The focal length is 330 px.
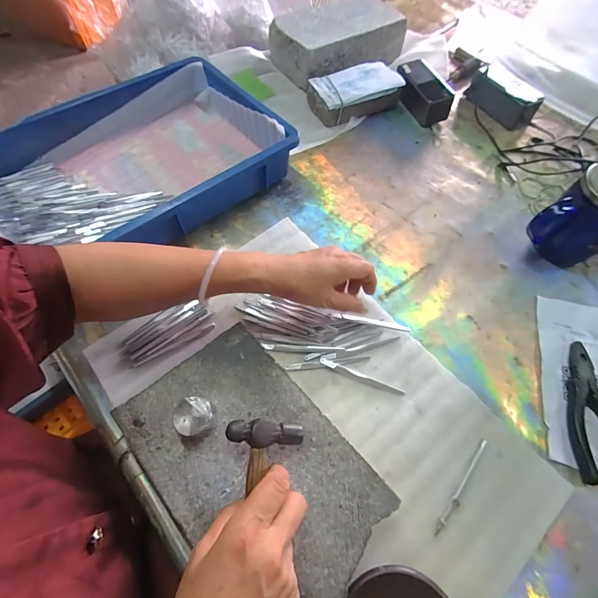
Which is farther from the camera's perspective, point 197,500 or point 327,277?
point 327,277

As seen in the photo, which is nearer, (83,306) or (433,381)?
(83,306)

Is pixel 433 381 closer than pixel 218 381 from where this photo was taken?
No

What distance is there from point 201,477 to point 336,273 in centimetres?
22.9

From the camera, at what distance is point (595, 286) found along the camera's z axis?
0.462m

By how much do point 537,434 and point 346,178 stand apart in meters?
0.437

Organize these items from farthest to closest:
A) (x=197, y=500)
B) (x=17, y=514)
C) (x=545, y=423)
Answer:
(x=545, y=423) → (x=197, y=500) → (x=17, y=514)

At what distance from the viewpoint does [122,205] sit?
49.5 cm

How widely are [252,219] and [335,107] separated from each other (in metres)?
0.269

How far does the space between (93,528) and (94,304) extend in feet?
0.589

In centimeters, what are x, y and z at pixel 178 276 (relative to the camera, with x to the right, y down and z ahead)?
(-11.6, -2.2, 31.9)

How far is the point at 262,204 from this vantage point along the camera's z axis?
1.711 feet

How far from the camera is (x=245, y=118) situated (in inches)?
21.85

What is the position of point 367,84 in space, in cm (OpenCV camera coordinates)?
(12.4, -38.7, 59.9)

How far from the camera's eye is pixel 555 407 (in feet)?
1.250

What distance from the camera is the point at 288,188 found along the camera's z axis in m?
0.541

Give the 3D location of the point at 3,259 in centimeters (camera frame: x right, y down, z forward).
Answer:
(-22.7, -3.1, 25.5)

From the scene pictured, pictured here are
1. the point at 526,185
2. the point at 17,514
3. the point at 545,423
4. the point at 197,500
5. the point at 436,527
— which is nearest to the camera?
the point at 17,514

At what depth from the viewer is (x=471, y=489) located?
338mm

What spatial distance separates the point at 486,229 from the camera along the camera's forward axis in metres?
0.509

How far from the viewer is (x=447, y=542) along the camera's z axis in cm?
31.7

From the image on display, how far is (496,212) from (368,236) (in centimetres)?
21.4

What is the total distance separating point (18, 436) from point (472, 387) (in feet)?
1.440
